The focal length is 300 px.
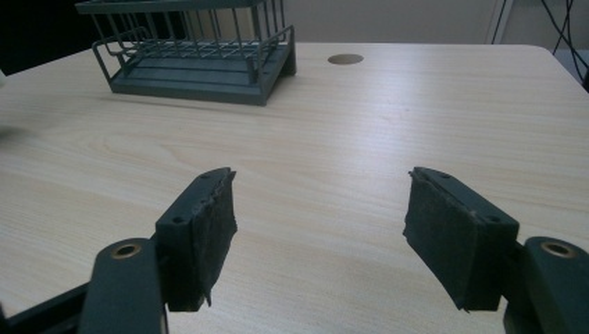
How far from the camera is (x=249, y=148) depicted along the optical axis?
27.4 cm

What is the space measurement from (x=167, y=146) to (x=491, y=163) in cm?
27.7

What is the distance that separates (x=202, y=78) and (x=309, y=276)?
0.954 ft

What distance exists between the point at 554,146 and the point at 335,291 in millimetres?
224

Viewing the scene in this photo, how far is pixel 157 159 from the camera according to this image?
269 millimetres

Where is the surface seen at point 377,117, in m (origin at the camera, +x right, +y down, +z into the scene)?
(0.083, -0.049, 0.303)

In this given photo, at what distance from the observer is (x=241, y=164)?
0.831ft

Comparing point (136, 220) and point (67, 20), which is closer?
point (136, 220)

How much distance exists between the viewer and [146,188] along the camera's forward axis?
23.7cm

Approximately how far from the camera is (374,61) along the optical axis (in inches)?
17.30

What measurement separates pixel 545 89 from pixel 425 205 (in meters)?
0.350

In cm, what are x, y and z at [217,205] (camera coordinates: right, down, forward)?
(-2.1, 1.1, 8.4)

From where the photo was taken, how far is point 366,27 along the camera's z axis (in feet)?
5.218

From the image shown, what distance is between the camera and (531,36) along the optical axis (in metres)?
1.406

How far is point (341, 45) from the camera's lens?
0.517 metres

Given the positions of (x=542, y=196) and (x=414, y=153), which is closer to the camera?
(x=542, y=196)

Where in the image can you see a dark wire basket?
[202,48]

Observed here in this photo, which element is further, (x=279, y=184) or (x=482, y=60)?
(x=482, y=60)
